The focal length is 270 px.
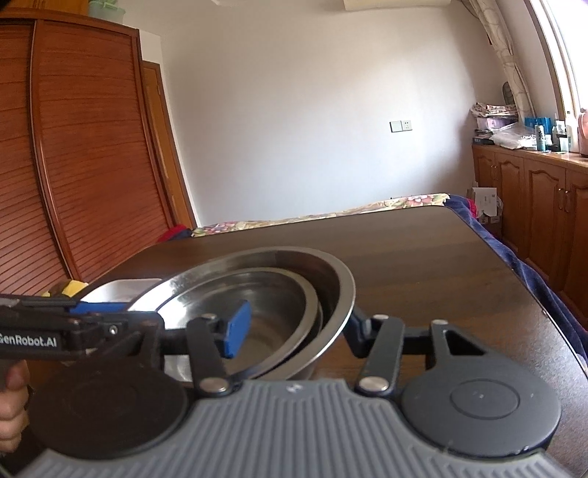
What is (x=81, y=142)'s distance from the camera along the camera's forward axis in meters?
0.86

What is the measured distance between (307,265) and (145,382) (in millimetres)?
121

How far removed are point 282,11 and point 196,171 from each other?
1735mm

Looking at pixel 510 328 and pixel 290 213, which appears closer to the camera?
pixel 510 328

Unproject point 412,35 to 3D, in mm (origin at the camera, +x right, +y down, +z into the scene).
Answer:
(949, -1680, 1596)

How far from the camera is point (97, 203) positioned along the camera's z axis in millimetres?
974

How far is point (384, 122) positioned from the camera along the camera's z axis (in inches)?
76.68

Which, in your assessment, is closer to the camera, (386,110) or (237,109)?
(386,110)

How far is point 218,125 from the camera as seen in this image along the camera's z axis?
224.8 centimetres

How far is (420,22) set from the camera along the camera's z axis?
1.52 metres

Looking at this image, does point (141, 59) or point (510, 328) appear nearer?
point (510, 328)

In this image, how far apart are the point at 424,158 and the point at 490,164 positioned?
566mm

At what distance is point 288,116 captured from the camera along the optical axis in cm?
210.1

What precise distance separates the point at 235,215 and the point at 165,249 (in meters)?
2.00

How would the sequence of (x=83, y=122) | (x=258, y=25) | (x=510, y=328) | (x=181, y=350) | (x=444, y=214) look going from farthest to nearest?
(x=258, y=25)
(x=83, y=122)
(x=444, y=214)
(x=510, y=328)
(x=181, y=350)

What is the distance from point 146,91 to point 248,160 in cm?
117.7

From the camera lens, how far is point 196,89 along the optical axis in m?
2.15

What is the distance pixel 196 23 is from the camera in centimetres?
189.0

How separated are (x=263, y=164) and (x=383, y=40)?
4.965 feet

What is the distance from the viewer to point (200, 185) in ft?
8.20

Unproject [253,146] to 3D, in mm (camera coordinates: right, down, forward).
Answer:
(-378, -827, 2255)

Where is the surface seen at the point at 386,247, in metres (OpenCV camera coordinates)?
(0.116, 0.008, 0.337)

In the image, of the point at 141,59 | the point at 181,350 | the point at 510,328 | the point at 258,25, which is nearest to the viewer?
the point at 181,350
